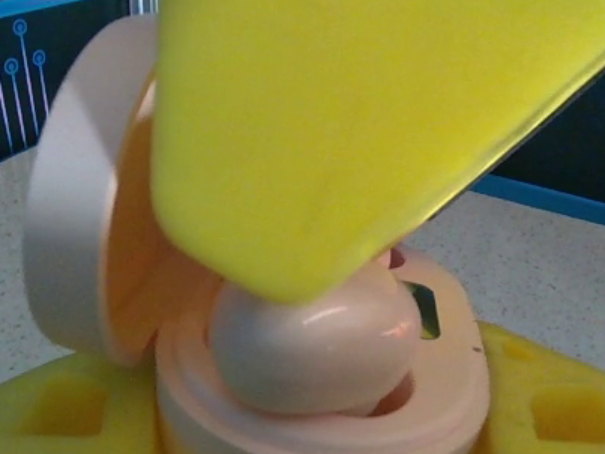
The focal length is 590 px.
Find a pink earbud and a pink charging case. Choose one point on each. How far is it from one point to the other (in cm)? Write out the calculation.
Pink earbud: at (308, 349), depth ≈ 5.2 cm
Pink charging case: at (331, 424), depth ≈ 5.7 cm
Offset across the image ≈ 1.0 cm
Depth offset = 5.7 − 5.2 = 0.5 cm
Distance = √(offset across the image² + depth offset²) = √(1.0² + 0.5²) = 1.1 cm
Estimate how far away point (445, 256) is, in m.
0.512
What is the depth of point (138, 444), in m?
0.061
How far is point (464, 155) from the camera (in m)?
0.036
